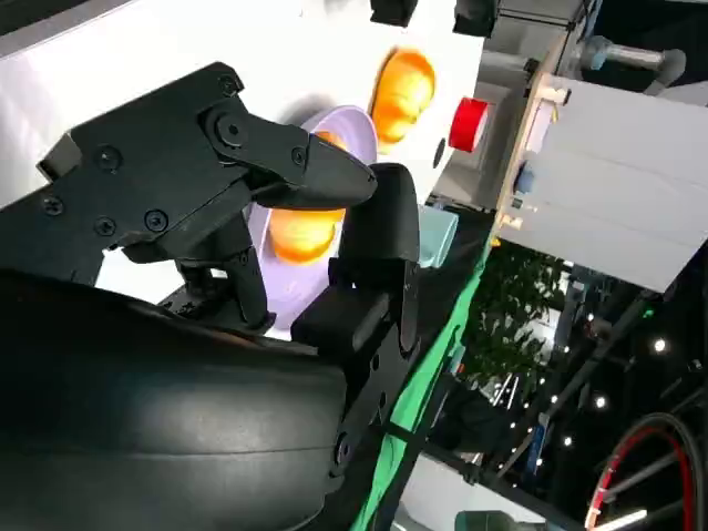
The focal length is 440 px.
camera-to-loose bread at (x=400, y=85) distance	1.4 feet.
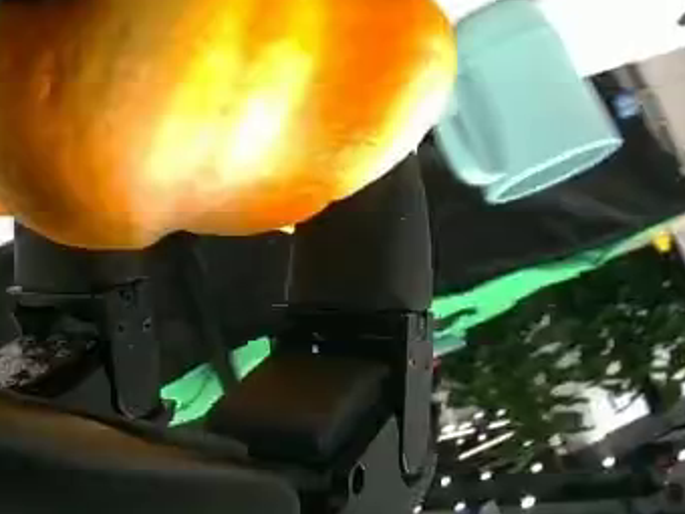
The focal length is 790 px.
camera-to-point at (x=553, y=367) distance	13.8 feet.
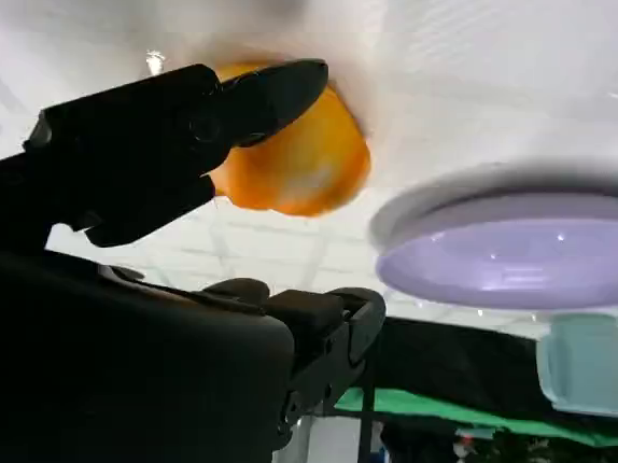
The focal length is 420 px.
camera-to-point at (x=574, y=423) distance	3.1 feet.
